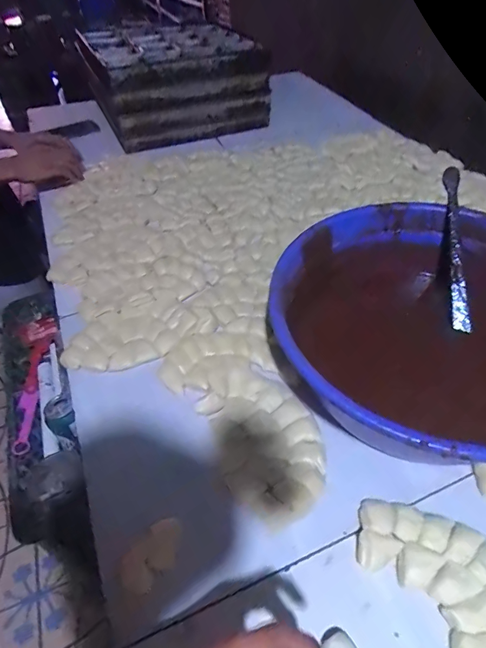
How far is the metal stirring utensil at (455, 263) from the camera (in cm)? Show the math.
Edge pixels: (452, 166), (462, 332)
Actual span ≈ 25.4 cm
Apparent span = √((462 − 452)² + (332 − 166)²) = 166 px
Focal length ≈ 410 px
Distance = focal length × actual span ÷ apparent span = 410 × 25.4 ÷ 166 = 62.7 cm
